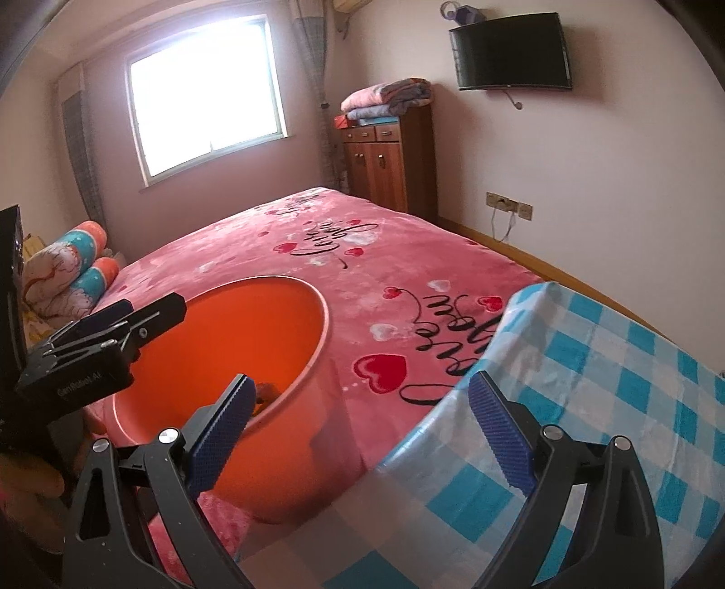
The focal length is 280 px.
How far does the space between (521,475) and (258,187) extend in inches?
107.88

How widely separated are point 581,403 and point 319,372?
10.85 inches

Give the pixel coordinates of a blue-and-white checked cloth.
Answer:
[612, 407]

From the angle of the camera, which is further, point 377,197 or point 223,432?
point 377,197

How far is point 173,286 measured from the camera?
2.758 feet

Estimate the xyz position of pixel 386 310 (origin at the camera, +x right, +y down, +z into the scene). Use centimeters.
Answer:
(4.4, 2.2, 58.0)

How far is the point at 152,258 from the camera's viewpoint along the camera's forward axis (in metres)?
1.24

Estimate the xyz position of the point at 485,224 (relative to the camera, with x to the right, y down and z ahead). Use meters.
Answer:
(0.802, -0.499, 1.698)

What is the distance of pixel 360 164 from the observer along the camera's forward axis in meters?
2.18

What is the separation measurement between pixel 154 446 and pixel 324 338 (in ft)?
0.42

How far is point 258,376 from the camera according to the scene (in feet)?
1.03

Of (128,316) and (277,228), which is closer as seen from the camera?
(128,316)

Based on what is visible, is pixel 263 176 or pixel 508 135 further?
pixel 263 176

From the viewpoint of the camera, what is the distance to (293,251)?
0.88 m

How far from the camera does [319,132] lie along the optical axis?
7.596ft

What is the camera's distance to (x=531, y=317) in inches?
12.80

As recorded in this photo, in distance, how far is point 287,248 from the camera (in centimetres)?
89.6

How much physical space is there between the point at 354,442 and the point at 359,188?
2.42 metres
